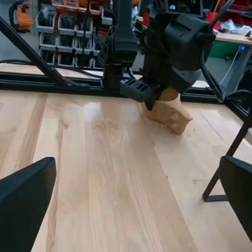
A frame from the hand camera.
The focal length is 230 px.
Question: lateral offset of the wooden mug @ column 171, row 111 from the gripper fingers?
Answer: right 11.8 cm

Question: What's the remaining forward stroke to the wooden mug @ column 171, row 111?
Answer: around 40.8 cm

